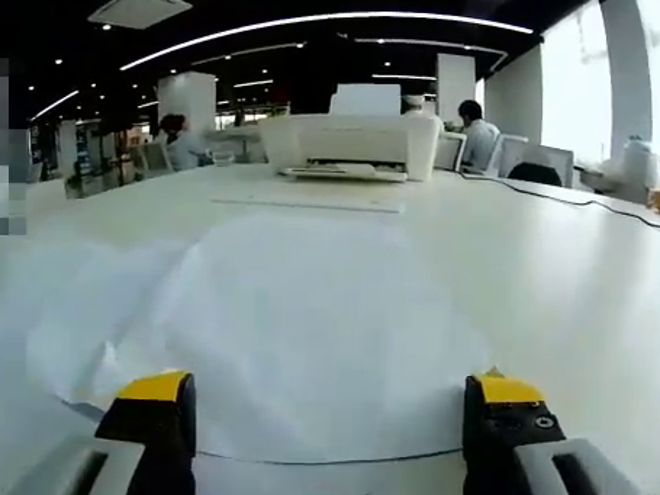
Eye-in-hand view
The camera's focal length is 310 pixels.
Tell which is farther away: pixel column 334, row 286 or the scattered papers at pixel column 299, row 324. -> Pixel column 334, row 286 lies farther out.
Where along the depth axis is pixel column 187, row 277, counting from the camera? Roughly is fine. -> Around 22cm.
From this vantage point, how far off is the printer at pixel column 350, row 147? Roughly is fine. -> Maybe 70cm.
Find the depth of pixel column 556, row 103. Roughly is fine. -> Roughly 289cm from the viewpoint.
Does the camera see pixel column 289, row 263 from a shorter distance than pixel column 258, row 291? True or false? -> False.
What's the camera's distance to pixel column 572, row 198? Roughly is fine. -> I'd estimate 60cm.
